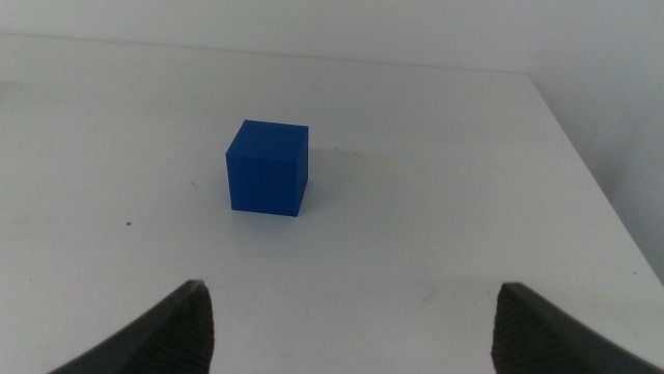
<question>gripper pushed 50 centimeters where it points... still short of the deep-blue cube at pixel (268, 150)? Answer yes or no.</question>
<answer>no</answer>
<question>For alignment with the deep-blue cube at pixel (268, 150), what lateral step should the arm take? Report lengths in cm.</question>
<answer>left by 5.5</answer>
